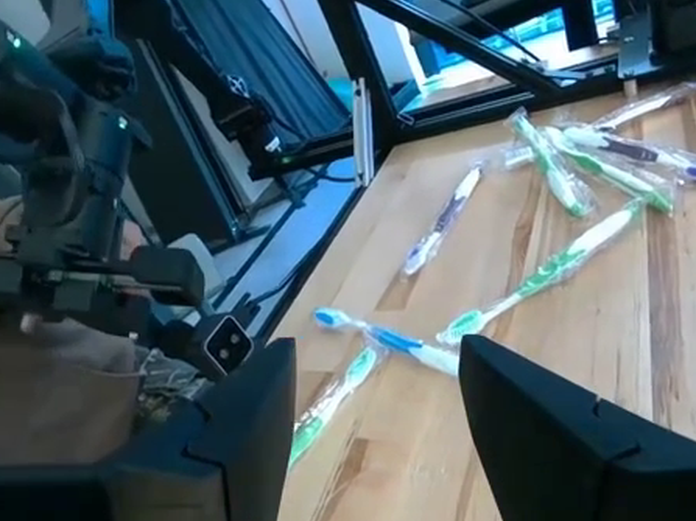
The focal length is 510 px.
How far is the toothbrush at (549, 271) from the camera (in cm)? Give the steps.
Physical span ≈ 18.9 cm
Endpoints: (444, 343), (639, 212)
Apparent span = sqrt((639 - 444)^2 + (343 - 212)^2) = 235 px
Depth = focal length * physical span / apparent span = 510 * 18.9 / 235 = 41.0 cm
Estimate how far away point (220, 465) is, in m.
0.057
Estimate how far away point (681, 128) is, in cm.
46.0
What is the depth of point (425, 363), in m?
0.364
